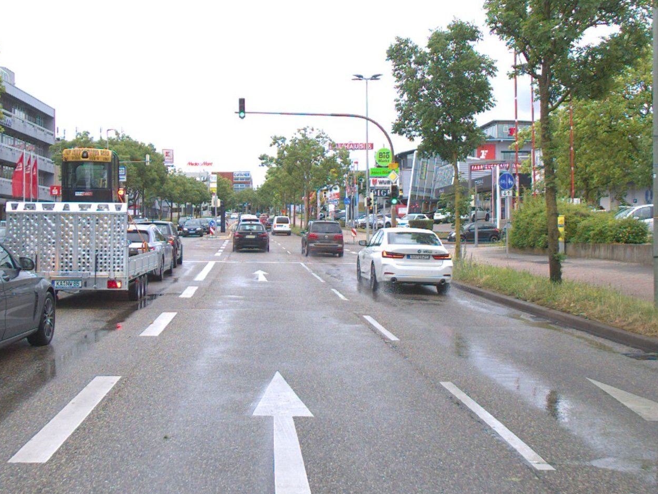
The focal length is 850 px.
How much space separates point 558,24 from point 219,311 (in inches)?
305

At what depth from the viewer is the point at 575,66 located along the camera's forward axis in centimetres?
1712

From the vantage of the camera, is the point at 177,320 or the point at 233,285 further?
the point at 233,285

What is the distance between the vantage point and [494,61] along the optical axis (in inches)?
960

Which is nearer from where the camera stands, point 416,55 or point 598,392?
point 598,392

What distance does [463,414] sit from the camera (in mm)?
7044

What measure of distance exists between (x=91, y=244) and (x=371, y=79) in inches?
1637

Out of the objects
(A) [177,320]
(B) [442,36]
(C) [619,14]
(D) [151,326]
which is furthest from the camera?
(B) [442,36]

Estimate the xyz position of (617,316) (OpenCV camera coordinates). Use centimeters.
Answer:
(441, 101, 1329)

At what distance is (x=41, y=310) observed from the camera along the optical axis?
9.88 meters

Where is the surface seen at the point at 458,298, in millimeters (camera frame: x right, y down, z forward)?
(2802, 1068, 18673)

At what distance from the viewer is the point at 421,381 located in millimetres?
8507

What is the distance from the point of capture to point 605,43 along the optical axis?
1734 centimetres

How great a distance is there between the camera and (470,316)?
14.8 metres

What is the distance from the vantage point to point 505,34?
16.5m

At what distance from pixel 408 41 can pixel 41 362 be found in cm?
1885

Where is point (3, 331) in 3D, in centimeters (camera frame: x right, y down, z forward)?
(-326, 81, 830)

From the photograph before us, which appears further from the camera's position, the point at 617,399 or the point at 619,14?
the point at 619,14

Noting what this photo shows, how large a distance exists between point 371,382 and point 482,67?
17.8m

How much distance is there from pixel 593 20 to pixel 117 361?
12609 mm

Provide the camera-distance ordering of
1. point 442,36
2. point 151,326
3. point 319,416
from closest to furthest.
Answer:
point 319,416 → point 151,326 → point 442,36

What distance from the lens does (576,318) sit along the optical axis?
1399cm

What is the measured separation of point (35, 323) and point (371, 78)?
46.8 meters
